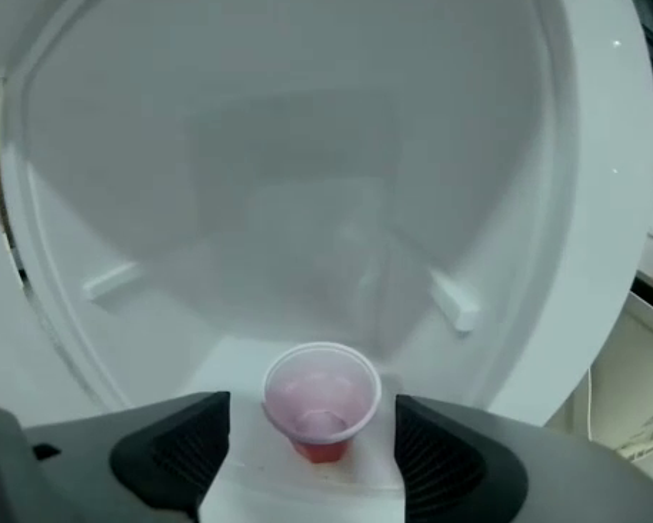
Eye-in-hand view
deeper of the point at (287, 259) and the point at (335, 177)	the point at (287, 259)
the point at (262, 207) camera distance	19 centimetres
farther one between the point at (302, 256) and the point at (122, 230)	the point at (302, 256)
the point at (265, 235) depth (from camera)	19 centimetres
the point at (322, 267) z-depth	20 centimetres
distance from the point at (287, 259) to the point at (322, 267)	3 centimetres
